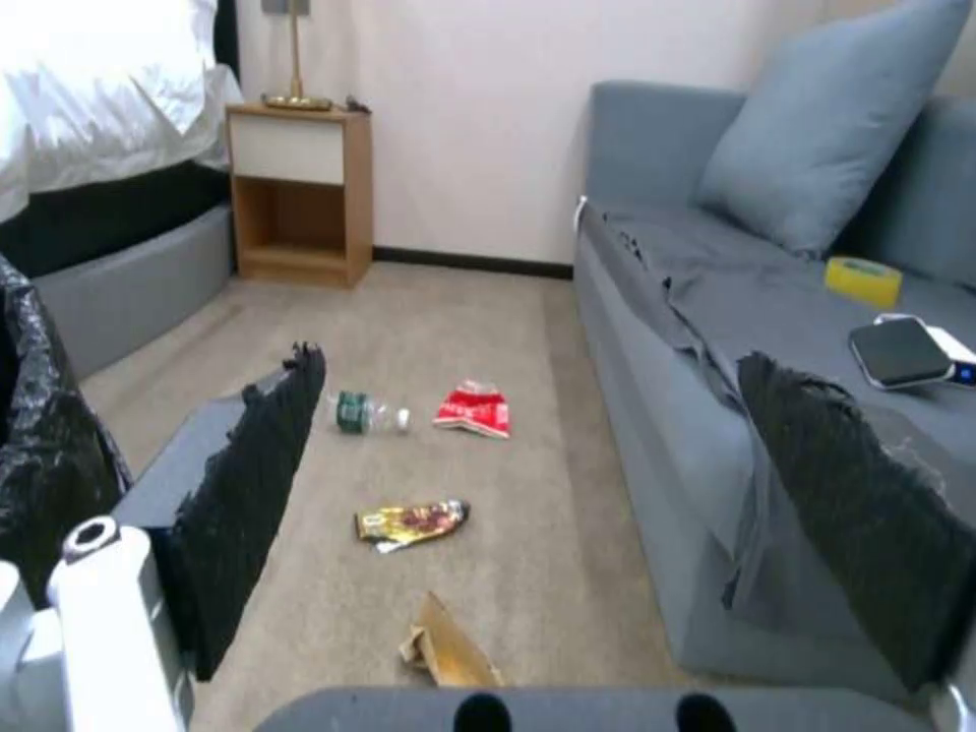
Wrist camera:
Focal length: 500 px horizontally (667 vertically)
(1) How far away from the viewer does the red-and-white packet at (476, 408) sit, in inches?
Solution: 44.6 in
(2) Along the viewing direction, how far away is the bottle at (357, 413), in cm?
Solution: 104.6 cm
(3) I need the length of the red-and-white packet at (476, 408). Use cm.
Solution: 15.0 cm
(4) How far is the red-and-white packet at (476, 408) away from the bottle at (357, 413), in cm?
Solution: 26.3 cm
